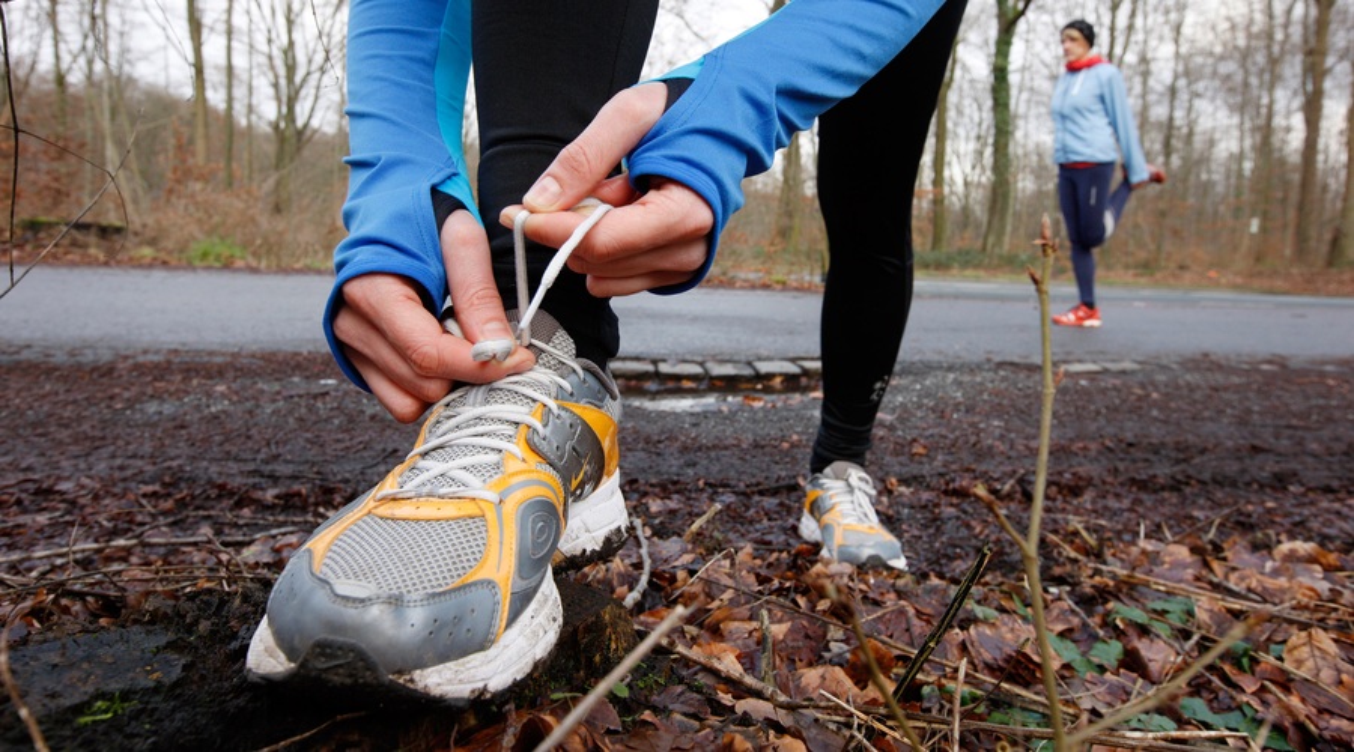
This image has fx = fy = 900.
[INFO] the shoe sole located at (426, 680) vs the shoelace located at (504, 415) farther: the shoelace
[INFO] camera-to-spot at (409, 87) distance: 45.1 cm
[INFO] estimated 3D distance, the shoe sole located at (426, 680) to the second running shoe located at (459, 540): 5.3 cm
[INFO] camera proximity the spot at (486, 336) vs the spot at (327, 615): the spot at (327, 615)
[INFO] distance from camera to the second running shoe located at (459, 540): 35.3 cm
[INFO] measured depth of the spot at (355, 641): 32.1 cm
